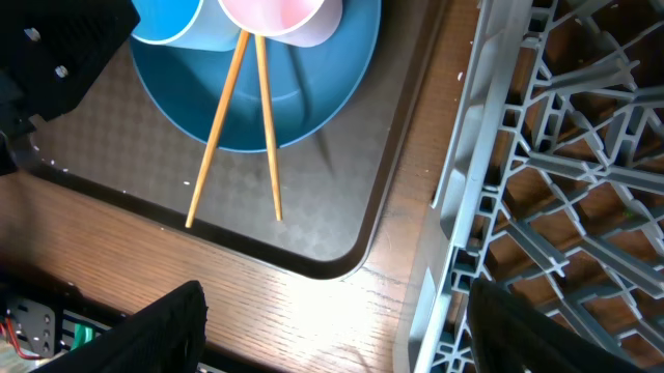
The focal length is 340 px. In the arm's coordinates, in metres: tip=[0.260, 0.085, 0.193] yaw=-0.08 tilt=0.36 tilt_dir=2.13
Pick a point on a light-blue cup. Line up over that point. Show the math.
Light-blue cup: at (201, 32)
Going straight down, the gripper lands at: (380, 194)
Offset right in the image: about -0.120 m
Offset up in the image: about 0.119 m
Image right, in the arm's axes = (cos(yaw), sin(yaw)) = (cos(-0.08), sin(-0.08)) = (0.997, -0.080)
Image up, in the arm's axes = (-sin(yaw), cos(yaw)) = (0.080, 0.997)
Move = offset right * image right + offset up * image up = -0.120 * (0.997, -0.080) + 0.119 * (0.080, 0.997) = (-0.110, 0.128) m
Target = tip + move = (0.260, 0.085) + (-0.110, 0.128) = (0.150, 0.213) m
Distance to move = sqrt((-0.110)^2 + 0.128^2) = 0.169 m
Lined up to begin with (within 0.02 m)? 0.169 >= 0.02, so no
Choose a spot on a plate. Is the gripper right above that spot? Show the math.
Plate: at (316, 73)
Going straight down, the gripper lands at: (380, 194)
Offset right in the image: about -0.055 m
Offset up in the image: about 0.101 m
Image right, in the arm's axes = (cos(yaw), sin(yaw)) = (cos(-0.08), sin(-0.08)) = (0.997, -0.080)
Image up, in the arm's axes = (-sin(yaw), cos(yaw)) = (0.080, 0.997)
Move = offset right * image right + offset up * image up = -0.055 * (0.997, -0.080) + 0.101 * (0.080, 0.997) = (-0.047, 0.105) m
Target = tip + move = (0.260, 0.085) + (-0.047, 0.105) = (0.213, 0.190) m
Distance to move = sqrt((-0.047)^2 + 0.105^2) = 0.115 m
Lined up (within 0.02 m)? 0.115 >= 0.02, so no
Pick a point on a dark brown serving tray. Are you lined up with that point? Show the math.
Dark brown serving tray: at (111, 151)
Going straight down, the gripper lands at: (380, 194)
Offset right in the image: about -0.277 m
Offset up in the image: about 0.031 m
Image right, in the arm's axes = (cos(yaw), sin(yaw)) = (cos(-0.08), sin(-0.08)) = (0.997, -0.080)
Image up, in the arm's axes = (-sin(yaw), cos(yaw)) = (0.080, 0.997)
Move = offset right * image right + offset up * image up = -0.277 * (0.997, -0.080) + 0.031 * (0.080, 0.997) = (-0.274, 0.053) m
Target = tip + move = (0.260, 0.085) + (-0.274, 0.053) = (-0.014, 0.138) m
Distance to move = sqrt((-0.274)^2 + 0.053^2) = 0.279 m
Lined up (within 0.02 m)? 0.279 >= 0.02, so no
